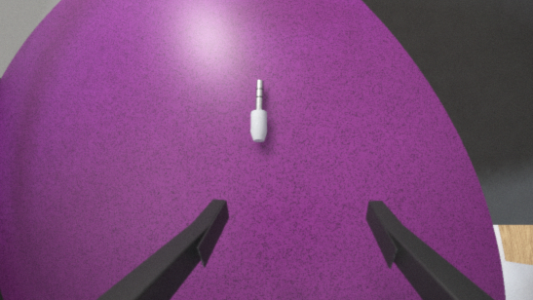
- What's the distance to the plug at 258,116 from the camera position? Round it. Reply in plain English.
- Roughly 16 cm from the viewpoint.
- Is the point at 108,253 left or right of the robot hand? Reply in plain English.
- That's left.
- How far must I translate sideways so my jaws align with the plug at 258,116? Round it. Reply in plain English.
- Around 3 cm left.
- How far must you still advance to be level with the point at 127,250? Round it. Reply in plain English.
- Approximately 2 cm.
- To aim straight at the plug at 258,116, how far up or down in the tool frame should the gripper travel? Round it. Reply in plain English.
- You need 4 cm up.
- How should I move — left/right, up/down — so the gripper aims at the point at 127,250? Round it. Reply in plain English.
- 16 cm left and 7 cm down, roughly.
